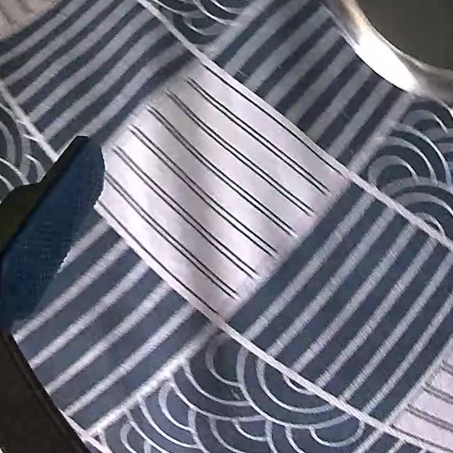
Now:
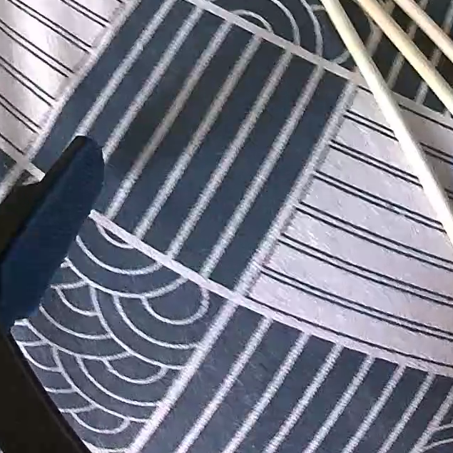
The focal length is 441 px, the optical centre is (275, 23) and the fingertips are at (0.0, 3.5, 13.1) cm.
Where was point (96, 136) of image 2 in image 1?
[294, 308]
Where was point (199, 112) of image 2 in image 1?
[381, 295]
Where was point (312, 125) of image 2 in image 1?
out of view
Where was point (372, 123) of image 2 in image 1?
out of view
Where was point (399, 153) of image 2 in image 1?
out of view
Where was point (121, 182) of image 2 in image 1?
[310, 344]
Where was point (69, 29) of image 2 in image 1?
[272, 209]
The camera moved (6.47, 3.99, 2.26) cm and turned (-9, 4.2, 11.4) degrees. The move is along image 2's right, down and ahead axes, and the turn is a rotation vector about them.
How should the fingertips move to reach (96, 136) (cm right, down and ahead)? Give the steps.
Match in image 1: (294, 308)
Lens distortion: too large to triangulate
Depth ≈ 11.6 cm
Right of the camera ≈ -5.1 cm
Down from the camera ≈ 3.2 cm
From the fingertips = (right, down, depth) − fingertips = (-5.1, 3.2, 11.6) − (0.0, 3.5, 13.1) = (-5.1, -0.3, -1.5) cm
Between the fingers? no
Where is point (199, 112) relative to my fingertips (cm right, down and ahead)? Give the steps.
Match in image 1: (381, 295)
Lens distortion: too large to triangulate
Depth ≈ 12.1 cm
Right of the camera = (x − centre x) × depth / focal length = (199 − 275) × 12.1 / 441 = -2.1 cm
Down from the camera = (y − centre y) × depth / focal length = (112 − 23) × 12.1 / 441 = 2.4 cm
From the fingertips = (right, down, depth) − fingertips = (-2.1, 2.4, 12.1) − (0.0, 3.5, 13.1) = (-2.1, -1.1, -1.0) cm
Between the fingers? maybe
